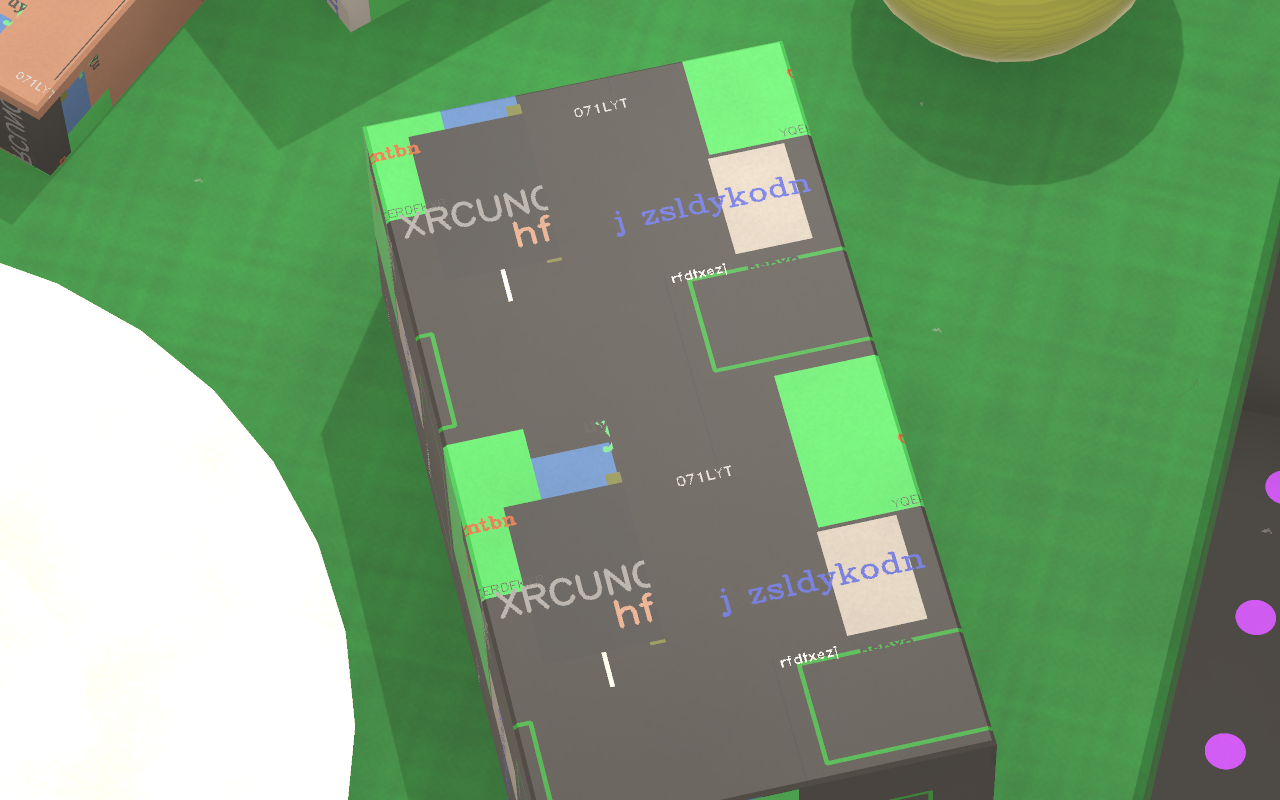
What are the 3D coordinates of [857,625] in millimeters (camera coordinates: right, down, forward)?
(41, 43, 1034)

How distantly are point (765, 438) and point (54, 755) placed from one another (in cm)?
15.9

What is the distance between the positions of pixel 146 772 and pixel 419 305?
10.8 centimetres

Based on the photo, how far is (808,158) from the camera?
1091 mm

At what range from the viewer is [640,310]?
1.073m

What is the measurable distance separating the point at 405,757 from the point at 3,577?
9.3 centimetres

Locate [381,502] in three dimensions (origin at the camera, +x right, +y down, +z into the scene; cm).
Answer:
(-5.3, 2.1, 112.4)

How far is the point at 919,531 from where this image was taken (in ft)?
3.426

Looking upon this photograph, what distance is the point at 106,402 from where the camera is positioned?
1121 millimetres

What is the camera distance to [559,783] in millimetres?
1017

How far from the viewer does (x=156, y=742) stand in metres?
1.086

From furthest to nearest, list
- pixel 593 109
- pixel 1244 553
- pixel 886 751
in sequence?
pixel 1244 553 > pixel 593 109 > pixel 886 751

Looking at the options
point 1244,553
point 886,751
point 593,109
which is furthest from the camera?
point 1244,553

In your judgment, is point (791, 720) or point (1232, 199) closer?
point (791, 720)

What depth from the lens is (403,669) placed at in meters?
1.103

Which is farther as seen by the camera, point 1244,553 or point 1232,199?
point 1244,553

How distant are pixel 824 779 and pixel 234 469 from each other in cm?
15.9

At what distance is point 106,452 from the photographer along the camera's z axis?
111.7 centimetres

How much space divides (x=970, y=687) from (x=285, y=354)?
7.55 inches

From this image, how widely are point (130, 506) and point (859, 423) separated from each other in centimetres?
15.7

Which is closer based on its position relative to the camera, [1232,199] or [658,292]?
[658,292]

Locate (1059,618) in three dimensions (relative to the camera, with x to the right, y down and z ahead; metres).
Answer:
(0.085, 0.044, 1.106)

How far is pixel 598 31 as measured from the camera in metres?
1.186
